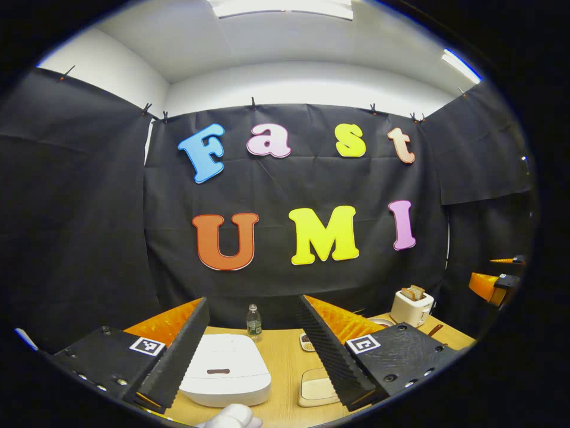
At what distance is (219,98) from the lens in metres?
1.18

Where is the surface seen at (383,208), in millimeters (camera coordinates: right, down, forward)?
(502, -29, 872)

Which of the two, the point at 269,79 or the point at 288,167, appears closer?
the point at 288,167

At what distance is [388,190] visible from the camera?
2.914ft

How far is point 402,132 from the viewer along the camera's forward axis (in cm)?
93.8

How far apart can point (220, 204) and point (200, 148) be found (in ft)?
1.19

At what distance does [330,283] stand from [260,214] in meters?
0.48

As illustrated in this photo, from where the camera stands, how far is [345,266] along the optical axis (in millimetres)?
821

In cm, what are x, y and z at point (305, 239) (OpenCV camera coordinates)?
(9.2, 12.8, 82.5)

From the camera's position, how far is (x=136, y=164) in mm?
700

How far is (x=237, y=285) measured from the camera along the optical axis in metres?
0.75

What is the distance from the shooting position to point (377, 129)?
0.95 m

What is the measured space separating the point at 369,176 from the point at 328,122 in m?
0.40

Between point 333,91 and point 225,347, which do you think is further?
point 333,91

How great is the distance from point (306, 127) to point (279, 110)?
19.8 centimetres

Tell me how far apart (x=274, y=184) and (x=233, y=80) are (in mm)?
1261

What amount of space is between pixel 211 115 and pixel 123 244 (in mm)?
899

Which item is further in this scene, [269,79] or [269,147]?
[269,79]

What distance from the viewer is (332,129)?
915mm

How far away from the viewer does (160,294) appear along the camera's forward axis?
0.71 meters

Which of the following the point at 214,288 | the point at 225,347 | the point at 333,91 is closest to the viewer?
the point at 225,347

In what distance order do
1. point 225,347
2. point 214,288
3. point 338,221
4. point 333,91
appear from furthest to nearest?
point 333,91 > point 338,221 > point 214,288 > point 225,347

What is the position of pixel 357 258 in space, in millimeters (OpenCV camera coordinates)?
(347, 236, 831)
